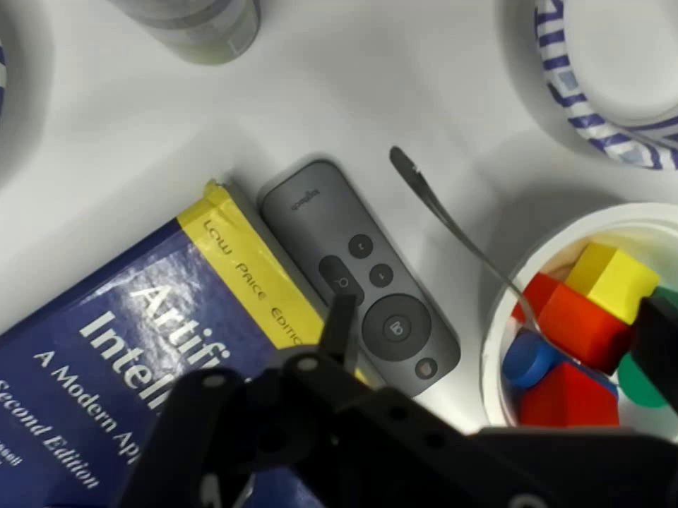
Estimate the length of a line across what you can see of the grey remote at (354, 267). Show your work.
True span ≈ 14.2 cm
Edges: (289, 176), (436, 382)
Span in the image = √((436 - 289)² + (382 - 176)²) = 253 px
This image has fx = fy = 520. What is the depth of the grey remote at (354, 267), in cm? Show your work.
Distance = focal length · true span / span in the image = 520 · 14.2 / 253 = 29.2 cm
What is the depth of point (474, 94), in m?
0.276
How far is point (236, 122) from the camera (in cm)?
25.8
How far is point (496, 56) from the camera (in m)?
0.274
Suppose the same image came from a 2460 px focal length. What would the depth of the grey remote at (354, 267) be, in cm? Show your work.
Distance = focal length · true span / span in the image = 2460 · 14.2 / 253 = 138.1 cm
